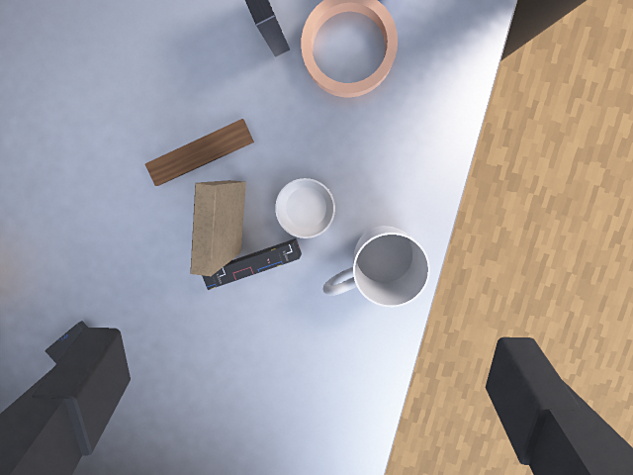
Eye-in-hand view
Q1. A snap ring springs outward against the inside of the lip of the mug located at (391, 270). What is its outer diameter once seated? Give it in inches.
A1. 2.7 inches.

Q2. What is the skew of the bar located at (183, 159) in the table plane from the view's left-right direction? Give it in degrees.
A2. 23 degrees.

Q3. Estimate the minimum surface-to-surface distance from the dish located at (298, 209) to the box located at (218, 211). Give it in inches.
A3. 1.5 inches.

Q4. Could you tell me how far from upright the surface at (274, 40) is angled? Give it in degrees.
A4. 0 degrees.

